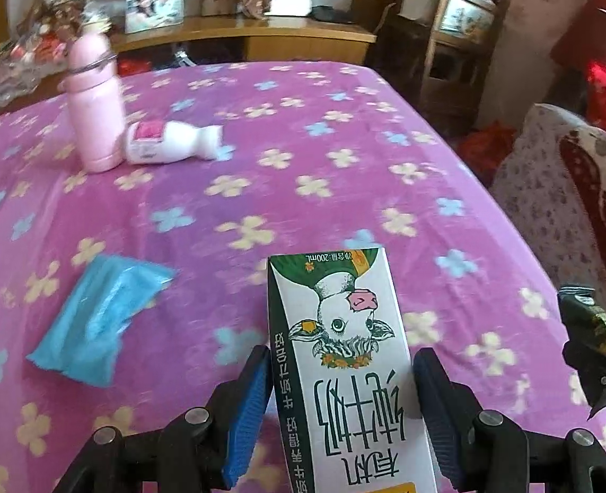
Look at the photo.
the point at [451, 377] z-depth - 21.7 cm
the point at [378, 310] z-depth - 11.2 cm
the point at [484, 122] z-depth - 136.6 cm
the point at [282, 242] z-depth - 29.2 cm
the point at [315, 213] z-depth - 32.1 cm
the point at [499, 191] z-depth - 97.0 cm
